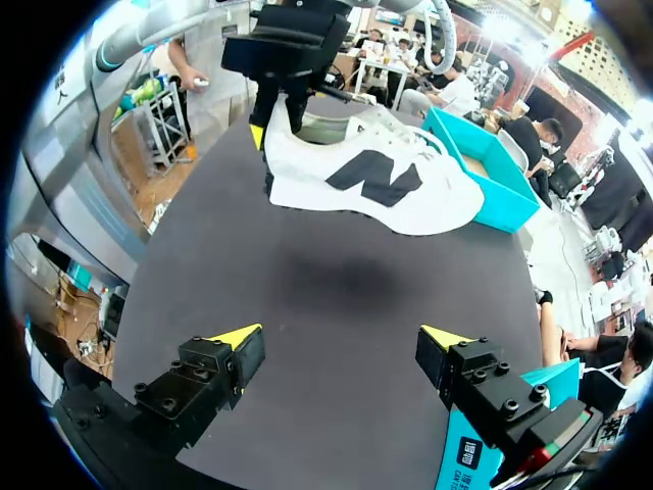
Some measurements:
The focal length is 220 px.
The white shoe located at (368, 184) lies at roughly 21.4 centimeters from the camera.
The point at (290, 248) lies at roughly 37.8 centimeters from the camera.
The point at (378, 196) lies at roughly 22.6 centimeters from the camera.
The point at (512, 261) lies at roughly 45.2 centimeters from the camera.
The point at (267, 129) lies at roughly 19.6 centimeters from the camera.
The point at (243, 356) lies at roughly 8.2 centimeters from the camera.
